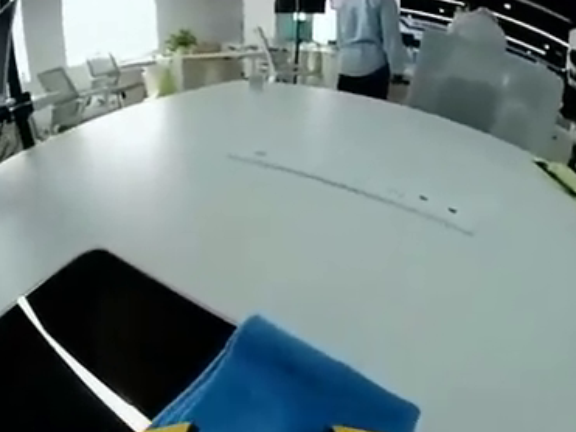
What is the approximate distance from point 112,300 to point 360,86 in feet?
6.982

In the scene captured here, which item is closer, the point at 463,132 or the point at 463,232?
the point at 463,232

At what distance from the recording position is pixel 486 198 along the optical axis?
1.197 feet

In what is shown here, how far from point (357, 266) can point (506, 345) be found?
12.2 centimetres

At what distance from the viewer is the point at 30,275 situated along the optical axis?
7.75 inches

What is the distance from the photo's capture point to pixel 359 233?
0.264m

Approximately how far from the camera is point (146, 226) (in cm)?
25.9

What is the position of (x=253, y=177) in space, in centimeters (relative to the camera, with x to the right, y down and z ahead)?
(-3.5, -4.1, 34.4)

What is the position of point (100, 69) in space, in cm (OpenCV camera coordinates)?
(-211.7, -189.0, 318.4)

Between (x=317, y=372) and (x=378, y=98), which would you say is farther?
(x=378, y=98)

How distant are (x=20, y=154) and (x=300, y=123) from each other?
1.790ft

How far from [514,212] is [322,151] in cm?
26.4

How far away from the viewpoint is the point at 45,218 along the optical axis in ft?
0.894

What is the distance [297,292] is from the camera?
0.660 ft

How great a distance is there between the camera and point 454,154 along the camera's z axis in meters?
0.499

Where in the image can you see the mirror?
[79,384]

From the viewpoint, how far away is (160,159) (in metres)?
0.394

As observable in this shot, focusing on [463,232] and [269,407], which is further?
[463,232]
